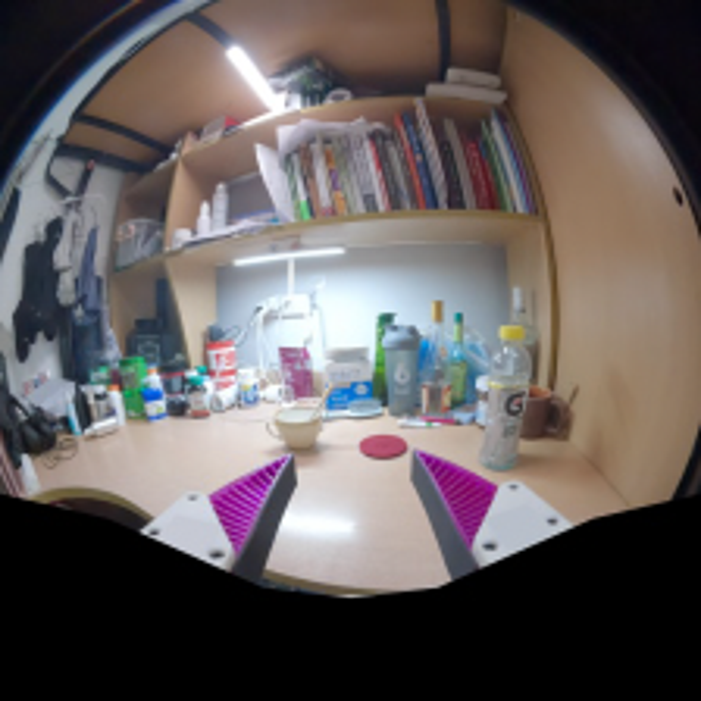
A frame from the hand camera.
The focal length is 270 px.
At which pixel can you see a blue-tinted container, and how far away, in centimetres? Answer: (402,370), 64.6cm
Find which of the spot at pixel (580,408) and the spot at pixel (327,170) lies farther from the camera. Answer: spot at pixel (327,170)
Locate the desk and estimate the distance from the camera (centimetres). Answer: (361,502), 34.6cm
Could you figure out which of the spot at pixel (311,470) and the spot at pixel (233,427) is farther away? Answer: spot at pixel (233,427)
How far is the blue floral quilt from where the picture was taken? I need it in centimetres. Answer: not in this picture
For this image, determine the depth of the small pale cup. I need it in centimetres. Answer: 48.1
